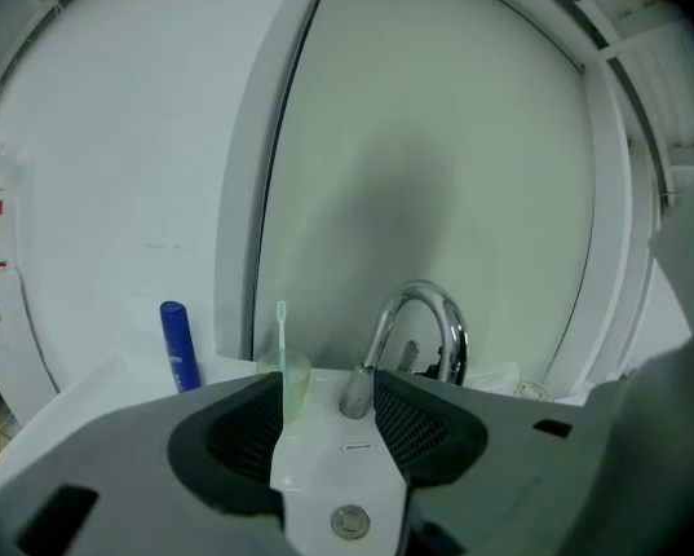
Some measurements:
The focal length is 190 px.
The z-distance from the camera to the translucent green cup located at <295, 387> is 24.4 centimeters.
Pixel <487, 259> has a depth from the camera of 52.3 centimeters.
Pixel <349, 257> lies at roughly 45.0 centimeters from the camera.
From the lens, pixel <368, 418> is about 29.5 centimeters away.
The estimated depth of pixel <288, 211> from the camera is 40.5 centimeters.
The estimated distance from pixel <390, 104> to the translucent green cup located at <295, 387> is 62.6 centimeters.
